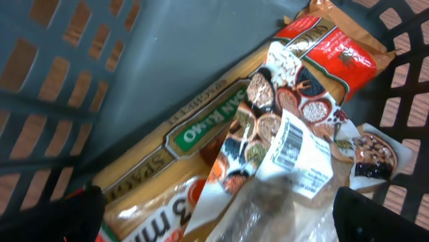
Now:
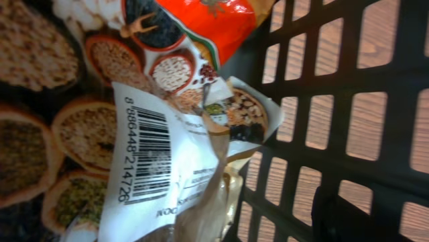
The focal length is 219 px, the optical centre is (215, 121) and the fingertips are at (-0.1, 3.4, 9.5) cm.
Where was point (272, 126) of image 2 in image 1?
[400, 165]
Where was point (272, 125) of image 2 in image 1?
[400, 164]
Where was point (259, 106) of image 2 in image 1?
[389, 149]
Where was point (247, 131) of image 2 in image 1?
[374, 169]
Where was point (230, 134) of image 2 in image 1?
[356, 168]
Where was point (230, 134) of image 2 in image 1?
[355, 167]
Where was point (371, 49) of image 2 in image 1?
out of view
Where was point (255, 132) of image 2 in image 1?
[382, 171]
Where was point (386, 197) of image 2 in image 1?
out of view
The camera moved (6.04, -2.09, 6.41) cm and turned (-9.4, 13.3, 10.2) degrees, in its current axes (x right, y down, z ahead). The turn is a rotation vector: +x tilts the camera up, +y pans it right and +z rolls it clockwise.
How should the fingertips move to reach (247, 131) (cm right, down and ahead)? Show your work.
Same point in image 1: (374, 169)
Lens distortion: small
With the camera's turn undone = (374, 169) rotated by (9.4, -13.3, -10.2) degrees = (307, 108)
Parallax in x = 307 - 247 = 60 px
Pixels from centre = 307 - 215 = 92 px
Depth = (focal length × move right - pixels from centre × move ahead) / parallax = (219 × 6.04 - 92 × 6.41) / 60 = (1322.76 - 589.72) / 60 = 733.04 / 60 = 12.2 cm
Right of the camera = (x - centre x) × depth / focal length = (247 - 215) × 12.2 / 219 = 1.8 cm
Down from the camera = (y - centre y) × depth / focal length = (131 - 121) × 12.2 / 219 = 0.6 cm
Offset = (right, down, depth) - fingertips = (1.8, 0.6, 12.2) - (-0.1, 3.4, 9.5) = (1.9, -2.8, 2.7) cm
Between the fingers? no
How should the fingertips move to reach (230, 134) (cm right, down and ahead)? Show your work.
Same point in image 1: (356, 168)
Lens distortion: small
With the camera's turn undone = (356, 168) rotated by (9.4, -13.3, -10.2) degrees = (294, 110)
Parallax in x = 294 - 230 = 64 px
Pixels from centre = 294 - 215 = 79 px
Depth = (focal length × move right - pixels from centre × move ahead) / parallax = (219 × 6.04 - 79 × 6.41) / 64 = (1322.76 - 506.39) / 64 = 816.37 / 64 = 12.8 cm
Right of the camera = (x - centre x) × depth / focal length = (230 - 215) × 12.8 / 219 = 0.9 cm
Down from the camera = (y - centre y) × depth / focal length = (134 - 121) × 12.8 / 219 = 0.8 cm
Offset = (right, down, depth) - fingertips = (0.9, 0.8, 12.8) - (-0.1, 3.4, 9.5) = (1.0, -2.6, 3.3) cm
Between the fingers? no
